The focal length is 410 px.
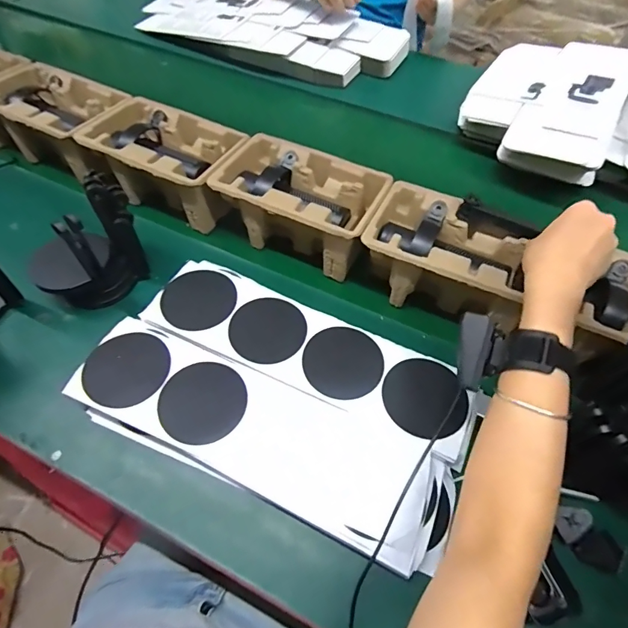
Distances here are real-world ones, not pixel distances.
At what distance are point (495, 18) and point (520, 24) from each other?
9.9 cm

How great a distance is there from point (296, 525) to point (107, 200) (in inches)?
17.10

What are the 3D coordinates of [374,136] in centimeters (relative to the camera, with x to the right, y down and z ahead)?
(14.5, -42.3, 97.6)

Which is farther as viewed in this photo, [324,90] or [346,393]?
[324,90]

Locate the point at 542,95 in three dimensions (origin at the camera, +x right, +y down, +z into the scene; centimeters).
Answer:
(43.9, -41.9, 78.2)

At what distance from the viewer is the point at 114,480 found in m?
0.44

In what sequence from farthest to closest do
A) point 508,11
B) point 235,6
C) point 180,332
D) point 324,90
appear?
point 508,11, point 235,6, point 324,90, point 180,332

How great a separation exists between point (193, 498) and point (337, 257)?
0.34 meters

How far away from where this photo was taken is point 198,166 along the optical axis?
60.9 centimetres

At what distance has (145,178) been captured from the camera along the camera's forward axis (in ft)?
2.20

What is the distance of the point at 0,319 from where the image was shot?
0.54m

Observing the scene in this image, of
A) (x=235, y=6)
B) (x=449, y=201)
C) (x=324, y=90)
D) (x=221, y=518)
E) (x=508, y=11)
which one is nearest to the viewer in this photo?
(x=221, y=518)

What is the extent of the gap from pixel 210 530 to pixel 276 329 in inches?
8.98

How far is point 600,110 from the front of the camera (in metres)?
0.74

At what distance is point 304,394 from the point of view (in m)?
0.46

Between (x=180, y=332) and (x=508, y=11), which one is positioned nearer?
(x=180, y=332)

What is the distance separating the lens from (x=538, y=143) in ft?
2.36

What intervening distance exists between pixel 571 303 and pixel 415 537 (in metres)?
0.26

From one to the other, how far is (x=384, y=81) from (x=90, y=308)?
0.82 metres

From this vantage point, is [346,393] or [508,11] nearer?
[346,393]

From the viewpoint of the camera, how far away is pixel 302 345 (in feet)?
1.62

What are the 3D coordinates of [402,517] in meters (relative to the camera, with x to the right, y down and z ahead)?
(0.085, 0.195, 0.389)

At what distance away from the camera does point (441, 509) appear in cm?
40.4
